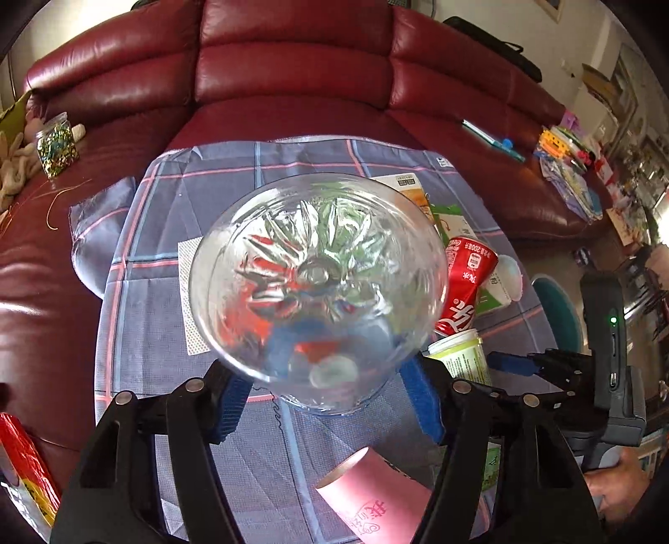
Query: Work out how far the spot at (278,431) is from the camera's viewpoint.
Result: 18.1 centimeters.
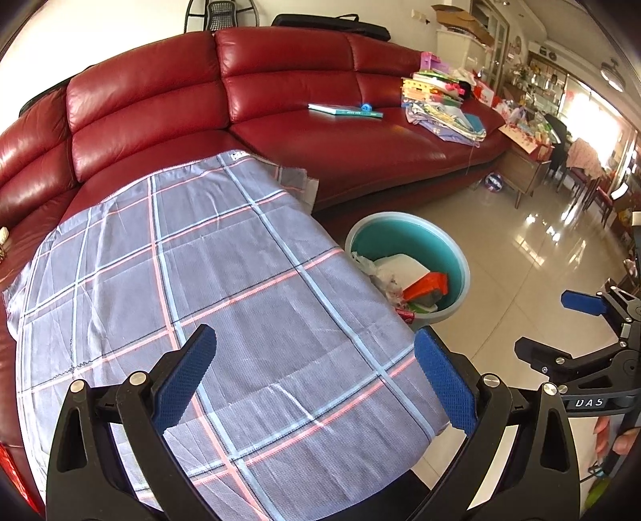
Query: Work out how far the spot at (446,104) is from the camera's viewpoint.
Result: 109.7 centimeters.
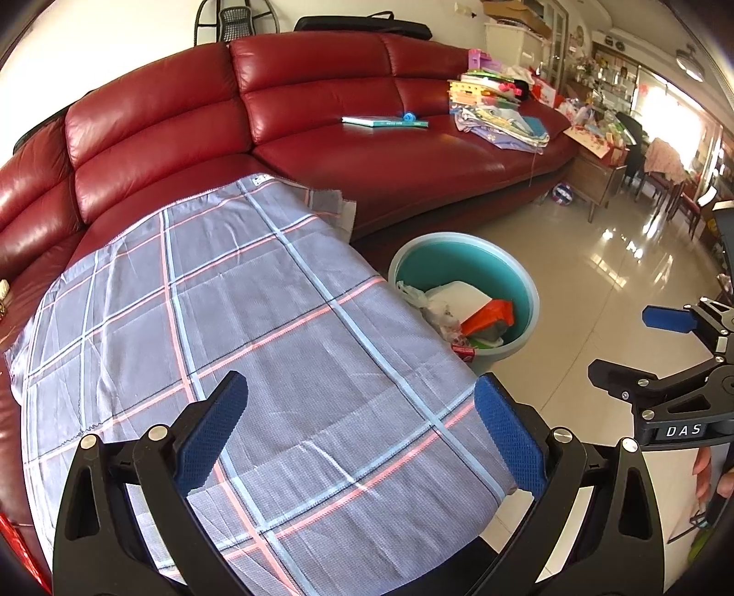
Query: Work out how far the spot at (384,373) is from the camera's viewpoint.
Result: 24.3 centimeters.
